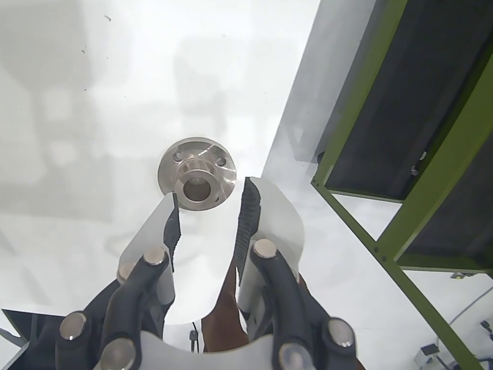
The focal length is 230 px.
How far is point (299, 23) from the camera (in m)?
0.123
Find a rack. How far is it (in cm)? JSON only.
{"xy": [445, 121], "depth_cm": 64.6}
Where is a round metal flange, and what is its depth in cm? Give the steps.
Pixel: (197, 182)
Edges: (167, 150), (228, 197)
Size in pixels = sqrt((228 - 167)^2 + (197 - 150)^2) = 77 px
Physical size: about 5.3 cm
Depth = focal length * physical size / size in pixels = 230 * 5.3 / 77 = 15.8 cm
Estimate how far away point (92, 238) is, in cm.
19.9
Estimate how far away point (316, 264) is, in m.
1.106
